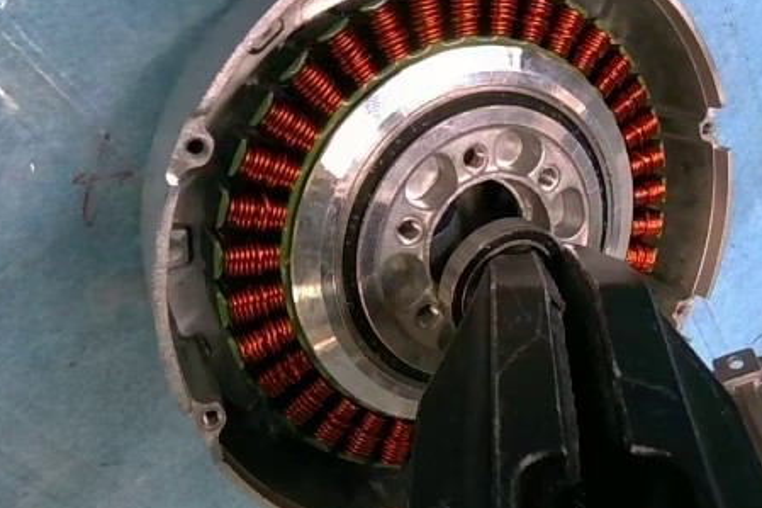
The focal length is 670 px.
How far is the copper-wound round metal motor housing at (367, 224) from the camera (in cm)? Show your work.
True size ≈ 8.8 cm
Endpoints: (166, 372), (675, 0)
Size in pixels = √((675 - 166)² + (372 - 0)²) = 630 px
Depth = focal length × true size / size in pixels = 670 × 8.8 / 630 = 9.4 cm
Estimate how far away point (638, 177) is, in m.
0.121
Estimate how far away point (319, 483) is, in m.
0.100
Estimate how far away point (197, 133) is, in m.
0.078
